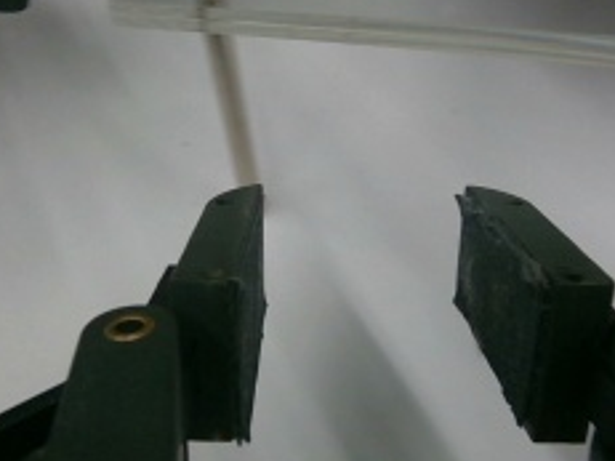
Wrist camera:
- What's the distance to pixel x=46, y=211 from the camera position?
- 167 mm.
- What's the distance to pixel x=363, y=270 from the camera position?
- 147 mm.
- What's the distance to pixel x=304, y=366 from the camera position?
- 136 mm.
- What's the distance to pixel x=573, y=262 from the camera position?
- 72 mm.
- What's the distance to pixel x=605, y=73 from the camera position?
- 174 mm.
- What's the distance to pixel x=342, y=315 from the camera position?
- 141 mm.
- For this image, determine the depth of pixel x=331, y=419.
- 129 mm.
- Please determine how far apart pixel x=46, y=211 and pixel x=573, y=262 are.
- 145 mm.
